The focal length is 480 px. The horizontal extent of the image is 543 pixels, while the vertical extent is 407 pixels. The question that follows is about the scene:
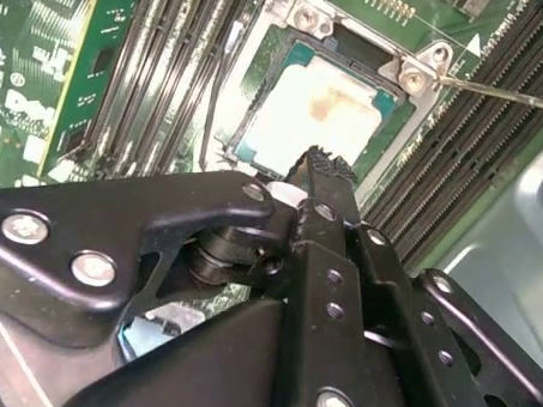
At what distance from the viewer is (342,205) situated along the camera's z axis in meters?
0.137

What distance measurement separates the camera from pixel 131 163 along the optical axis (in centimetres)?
20.2

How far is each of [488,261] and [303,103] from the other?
10.4 cm

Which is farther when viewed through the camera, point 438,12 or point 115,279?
point 438,12

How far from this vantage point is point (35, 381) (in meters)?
0.062

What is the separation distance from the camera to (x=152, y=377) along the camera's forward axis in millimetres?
61

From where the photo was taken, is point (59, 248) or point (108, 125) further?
point (108, 125)

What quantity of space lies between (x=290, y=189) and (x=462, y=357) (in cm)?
6.6

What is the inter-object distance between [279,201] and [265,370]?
0.060 m

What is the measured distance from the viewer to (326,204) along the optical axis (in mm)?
130

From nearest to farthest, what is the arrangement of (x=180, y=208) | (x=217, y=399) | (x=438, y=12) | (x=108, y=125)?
(x=217, y=399)
(x=180, y=208)
(x=438, y=12)
(x=108, y=125)

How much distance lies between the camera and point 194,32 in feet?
0.572

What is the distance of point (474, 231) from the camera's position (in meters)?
0.215

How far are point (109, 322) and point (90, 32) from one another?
110mm

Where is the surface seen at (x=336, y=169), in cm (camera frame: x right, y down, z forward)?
(2.1, -1.1, 15.3)

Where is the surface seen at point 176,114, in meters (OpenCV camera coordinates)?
(-0.038, -0.036, 0.192)

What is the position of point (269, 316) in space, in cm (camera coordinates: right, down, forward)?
(0.0, 1.9, 8.1)

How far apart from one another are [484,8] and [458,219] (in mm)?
90

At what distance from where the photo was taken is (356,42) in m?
0.174

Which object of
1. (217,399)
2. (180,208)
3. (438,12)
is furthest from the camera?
(438,12)

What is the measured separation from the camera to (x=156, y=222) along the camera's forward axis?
0.286ft
